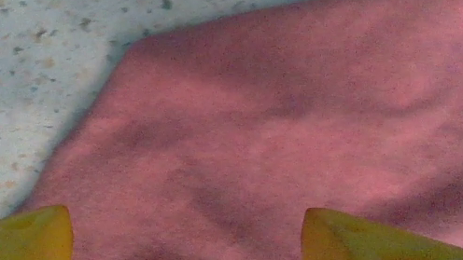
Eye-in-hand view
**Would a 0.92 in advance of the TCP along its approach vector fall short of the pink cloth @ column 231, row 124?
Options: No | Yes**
Yes

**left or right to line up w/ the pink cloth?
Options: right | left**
right

